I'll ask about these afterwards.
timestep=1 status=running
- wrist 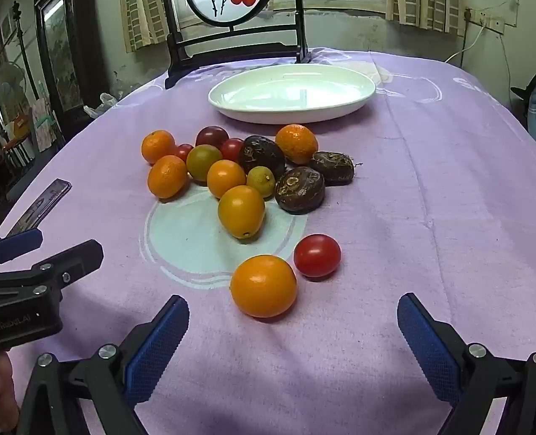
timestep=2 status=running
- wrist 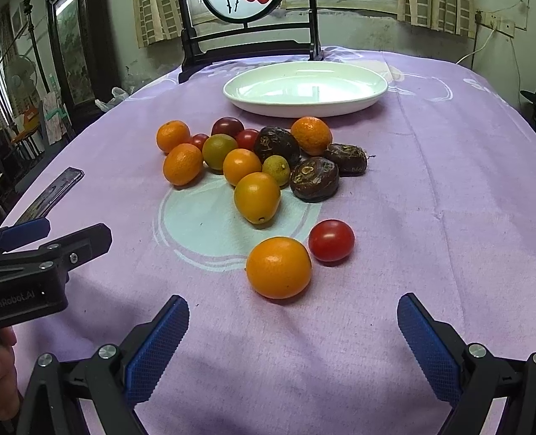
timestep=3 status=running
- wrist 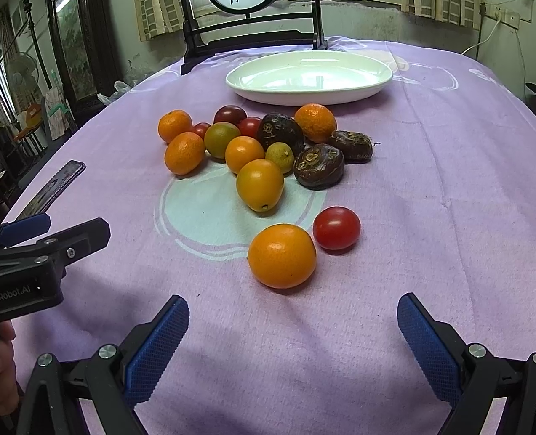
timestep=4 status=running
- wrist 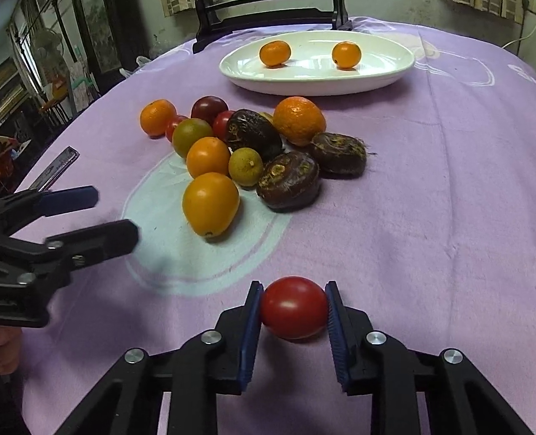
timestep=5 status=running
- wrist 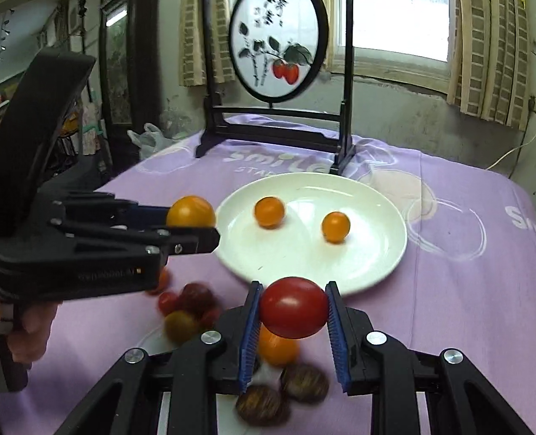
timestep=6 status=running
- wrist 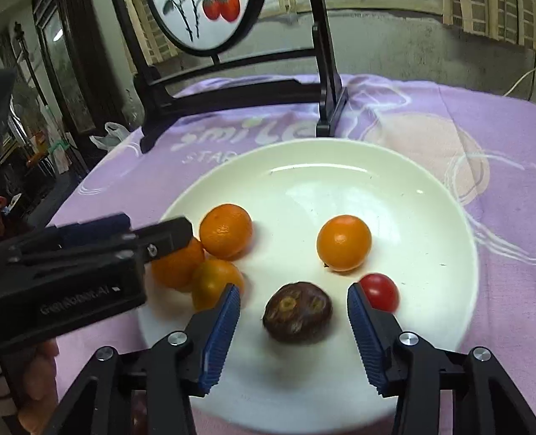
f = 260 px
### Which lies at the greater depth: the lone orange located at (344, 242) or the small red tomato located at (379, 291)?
The more distant is the lone orange.

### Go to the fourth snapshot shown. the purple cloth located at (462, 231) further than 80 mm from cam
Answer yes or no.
yes

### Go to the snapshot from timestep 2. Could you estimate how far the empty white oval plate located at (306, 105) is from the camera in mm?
I'd say 280 mm.

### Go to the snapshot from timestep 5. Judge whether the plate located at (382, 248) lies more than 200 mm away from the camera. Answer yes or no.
yes

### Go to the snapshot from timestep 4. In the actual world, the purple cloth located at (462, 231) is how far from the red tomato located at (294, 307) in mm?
approx 118 mm

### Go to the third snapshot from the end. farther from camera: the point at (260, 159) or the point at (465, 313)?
The point at (260, 159) is further away.

